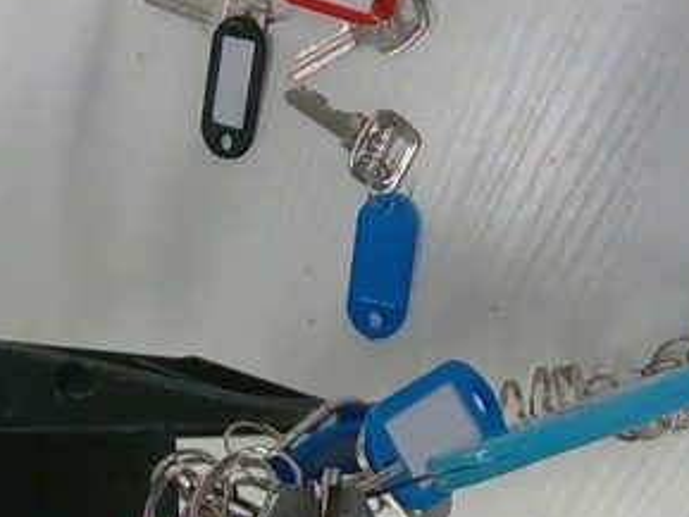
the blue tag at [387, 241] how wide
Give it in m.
0.020
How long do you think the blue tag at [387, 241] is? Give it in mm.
49
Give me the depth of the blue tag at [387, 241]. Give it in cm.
30.4
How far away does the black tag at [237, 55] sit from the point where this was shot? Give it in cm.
32.0
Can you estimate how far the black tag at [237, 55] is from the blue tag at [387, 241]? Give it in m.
0.085
